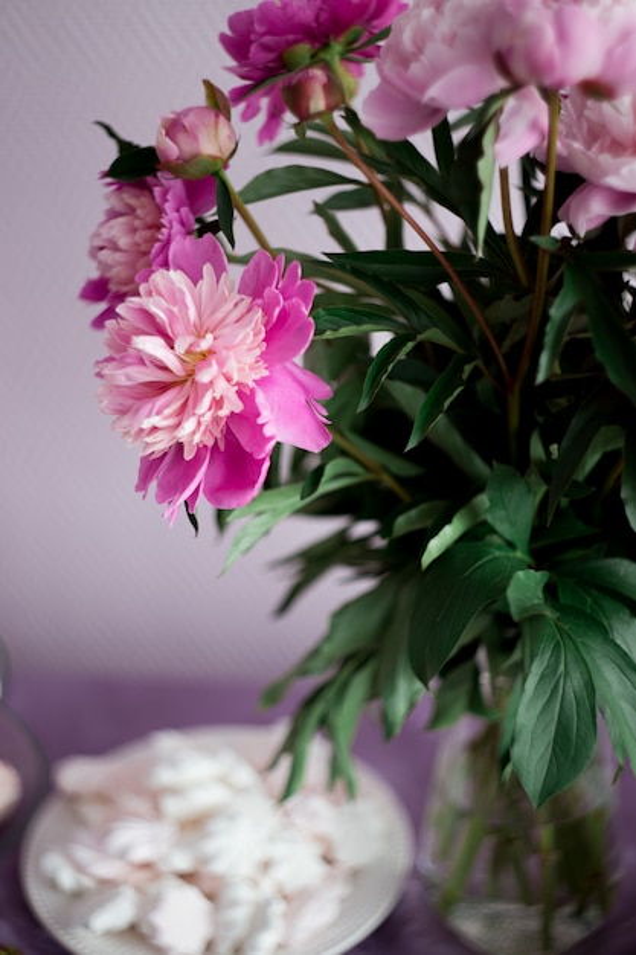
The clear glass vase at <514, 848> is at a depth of 46.0 inches.
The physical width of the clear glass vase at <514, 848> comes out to 5.5 inches.
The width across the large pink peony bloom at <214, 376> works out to 5.0 inches.
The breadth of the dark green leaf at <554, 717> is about 1.6 inches.
